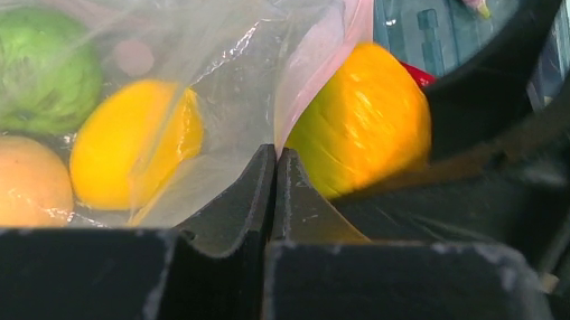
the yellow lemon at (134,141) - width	5.7 cm.
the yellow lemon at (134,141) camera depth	24.3 cm.
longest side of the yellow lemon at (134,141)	8.7 cm.
